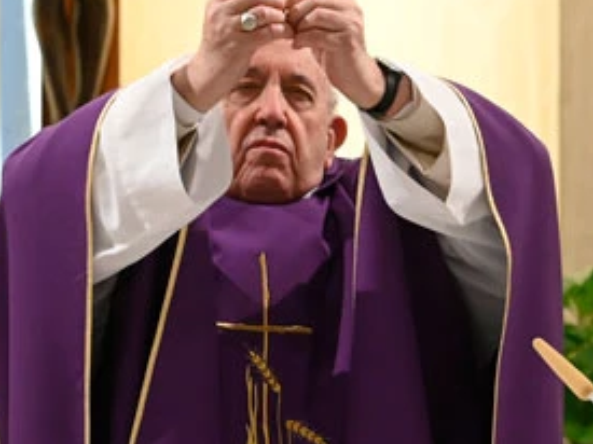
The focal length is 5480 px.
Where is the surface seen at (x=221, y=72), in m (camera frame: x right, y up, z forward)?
(-0.10, 0.20, 7.41)

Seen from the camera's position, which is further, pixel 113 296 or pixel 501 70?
pixel 501 70

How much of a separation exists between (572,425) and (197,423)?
4.73m

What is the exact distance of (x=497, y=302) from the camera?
25.9 feet

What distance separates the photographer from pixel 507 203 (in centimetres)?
761

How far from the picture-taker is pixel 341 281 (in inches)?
317

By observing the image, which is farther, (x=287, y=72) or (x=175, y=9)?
(x=175, y=9)

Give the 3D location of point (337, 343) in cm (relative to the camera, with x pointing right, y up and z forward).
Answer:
(6, -18, 793)

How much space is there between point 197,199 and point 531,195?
0.50m

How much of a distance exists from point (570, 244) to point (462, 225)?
20.6 feet

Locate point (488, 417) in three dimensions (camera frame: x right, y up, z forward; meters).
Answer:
(0.28, -0.29, 8.01)

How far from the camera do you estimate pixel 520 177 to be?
7685 mm

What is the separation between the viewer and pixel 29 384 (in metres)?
7.52

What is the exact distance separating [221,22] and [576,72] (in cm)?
670

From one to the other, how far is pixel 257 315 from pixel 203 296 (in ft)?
0.28

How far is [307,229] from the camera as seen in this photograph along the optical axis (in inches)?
320

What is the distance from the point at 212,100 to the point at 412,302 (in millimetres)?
588

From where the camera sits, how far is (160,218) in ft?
24.4

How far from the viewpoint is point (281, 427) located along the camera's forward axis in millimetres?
7878

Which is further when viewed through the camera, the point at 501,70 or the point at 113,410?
the point at 501,70

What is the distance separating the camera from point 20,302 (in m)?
7.56
